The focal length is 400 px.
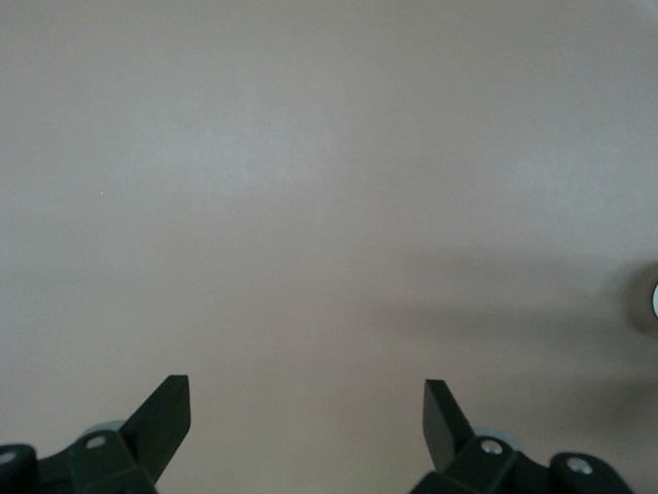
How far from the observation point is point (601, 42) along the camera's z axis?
56.6cm

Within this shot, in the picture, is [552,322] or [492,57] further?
[552,322]

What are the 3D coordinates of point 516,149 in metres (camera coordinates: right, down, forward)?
(0.274, -0.151, 0.589)

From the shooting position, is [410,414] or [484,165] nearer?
[484,165]

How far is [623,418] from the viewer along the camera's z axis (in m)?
0.62

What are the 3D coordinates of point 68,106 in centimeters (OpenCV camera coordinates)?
(-41.3, -22.7, 61.8)

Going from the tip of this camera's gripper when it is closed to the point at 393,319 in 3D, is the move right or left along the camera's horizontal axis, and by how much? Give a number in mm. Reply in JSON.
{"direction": "right", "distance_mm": 107}

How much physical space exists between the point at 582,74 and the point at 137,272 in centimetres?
74.2

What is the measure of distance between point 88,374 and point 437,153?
0.68 meters

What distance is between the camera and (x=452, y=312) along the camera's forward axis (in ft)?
2.04

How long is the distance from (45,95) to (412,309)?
2.182 feet

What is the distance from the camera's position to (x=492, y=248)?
608 mm

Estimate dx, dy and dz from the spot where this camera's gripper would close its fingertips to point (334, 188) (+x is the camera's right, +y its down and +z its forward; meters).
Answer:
(0.014, -0.158, 0.446)

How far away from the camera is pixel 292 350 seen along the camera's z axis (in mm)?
645

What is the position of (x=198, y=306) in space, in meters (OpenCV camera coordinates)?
(-0.216, 0.089, 0.645)

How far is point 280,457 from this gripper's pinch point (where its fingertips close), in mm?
583

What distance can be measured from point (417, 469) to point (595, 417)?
0.968 feet

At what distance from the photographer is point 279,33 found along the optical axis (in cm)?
58.8

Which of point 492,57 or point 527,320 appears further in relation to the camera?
point 527,320

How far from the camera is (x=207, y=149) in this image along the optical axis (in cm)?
61.4

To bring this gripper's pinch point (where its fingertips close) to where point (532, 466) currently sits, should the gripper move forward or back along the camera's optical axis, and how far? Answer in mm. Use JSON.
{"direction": "back", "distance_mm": 59}

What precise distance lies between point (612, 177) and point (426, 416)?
60.2 cm

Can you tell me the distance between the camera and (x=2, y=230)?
0.65 meters

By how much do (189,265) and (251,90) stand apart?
0.29 metres

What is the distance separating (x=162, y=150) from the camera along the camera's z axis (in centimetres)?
61.8
